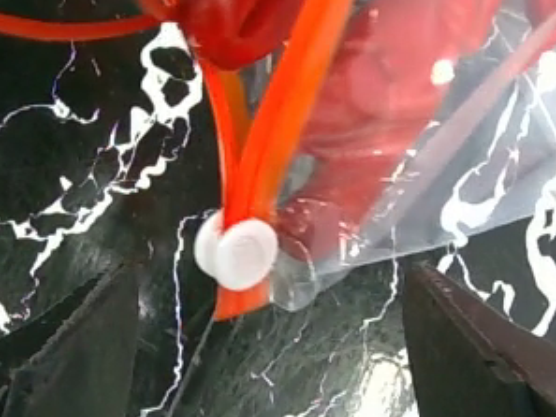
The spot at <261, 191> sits 13.9 cm from the camera.
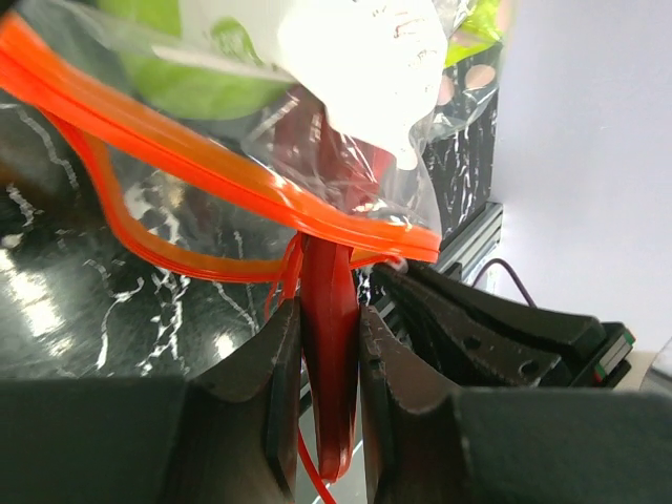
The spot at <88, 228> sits 19.4 cm from the camera.
